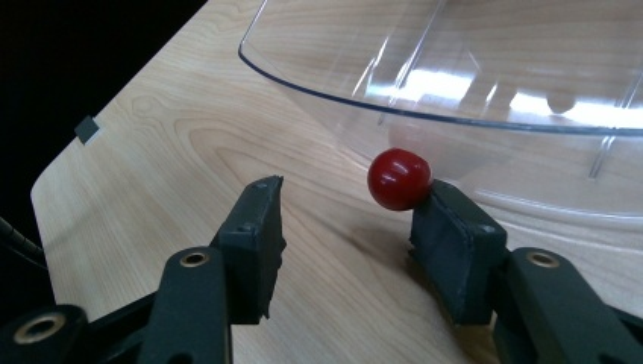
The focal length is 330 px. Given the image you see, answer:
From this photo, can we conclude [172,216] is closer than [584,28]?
No

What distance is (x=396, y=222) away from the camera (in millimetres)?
120

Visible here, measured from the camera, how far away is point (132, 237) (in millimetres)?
190

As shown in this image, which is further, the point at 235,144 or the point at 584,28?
the point at 235,144

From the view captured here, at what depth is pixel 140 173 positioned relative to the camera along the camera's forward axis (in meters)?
0.225

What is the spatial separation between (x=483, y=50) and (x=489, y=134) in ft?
0.152

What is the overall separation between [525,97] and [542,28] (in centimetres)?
3.8

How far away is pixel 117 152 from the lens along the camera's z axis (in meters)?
0.261

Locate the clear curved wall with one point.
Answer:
[457,84]

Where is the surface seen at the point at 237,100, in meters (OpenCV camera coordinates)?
(-0.055, -0.053, 0.217)

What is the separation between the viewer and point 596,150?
10.1cm

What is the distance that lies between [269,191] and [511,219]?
2.95 inches

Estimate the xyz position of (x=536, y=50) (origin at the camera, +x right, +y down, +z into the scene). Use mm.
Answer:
(86, -52, 130)

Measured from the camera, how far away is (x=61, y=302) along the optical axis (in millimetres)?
189

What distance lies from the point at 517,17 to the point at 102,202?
268 mm

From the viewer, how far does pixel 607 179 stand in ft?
0.313

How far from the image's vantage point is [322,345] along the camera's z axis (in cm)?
10.8

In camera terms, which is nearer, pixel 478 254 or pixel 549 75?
pixel 478 254
